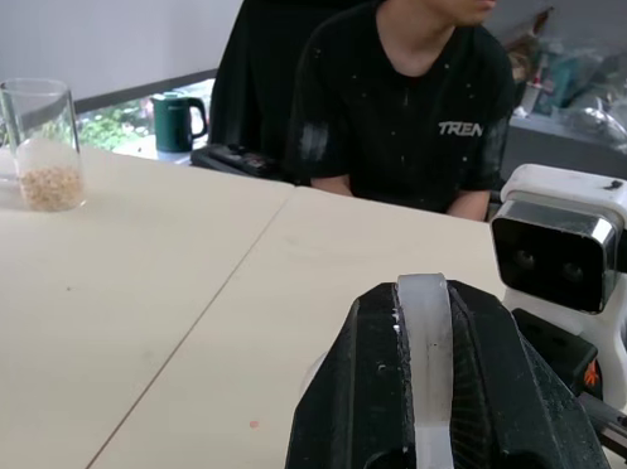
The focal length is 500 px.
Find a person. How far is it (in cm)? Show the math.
Location: (401, 85)
Endpoints: (301, 56), (514, 92)
Apparent span = √((514 − 301)² + (92 − 56)²) = 216 px
Actual span ≈ 41.0 cm
Depth = focal length × actual span / apparent span = 500 × 41.0 / 216 = 94.9 cm
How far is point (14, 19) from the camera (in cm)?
83.0
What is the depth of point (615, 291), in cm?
18.6
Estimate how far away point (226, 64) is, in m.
1.109
